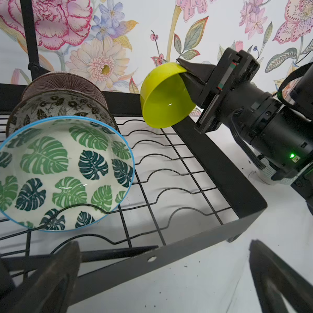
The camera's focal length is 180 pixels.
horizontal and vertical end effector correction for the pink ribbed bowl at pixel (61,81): 0.127 meters to the left / 0.063 meters up
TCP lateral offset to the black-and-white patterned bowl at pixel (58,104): 0.136 meters to the left
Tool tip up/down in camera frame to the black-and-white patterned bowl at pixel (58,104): up
